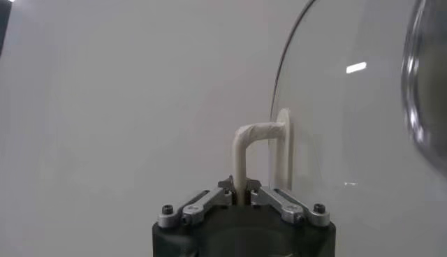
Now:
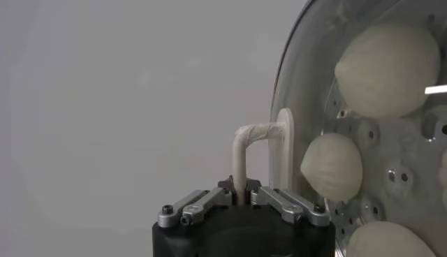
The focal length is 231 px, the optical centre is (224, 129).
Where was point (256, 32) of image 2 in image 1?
out of view
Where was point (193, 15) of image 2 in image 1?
out of view
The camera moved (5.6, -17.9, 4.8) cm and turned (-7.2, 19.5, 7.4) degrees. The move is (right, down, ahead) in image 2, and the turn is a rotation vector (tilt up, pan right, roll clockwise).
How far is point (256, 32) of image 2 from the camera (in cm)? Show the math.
Same point in image 1: out of view, so can't triangulate
Depth ≈ 45.5 cm
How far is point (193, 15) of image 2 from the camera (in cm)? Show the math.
Same point in image 1: out of view, so can't triangulate
Depth ≈ 43.9 cm
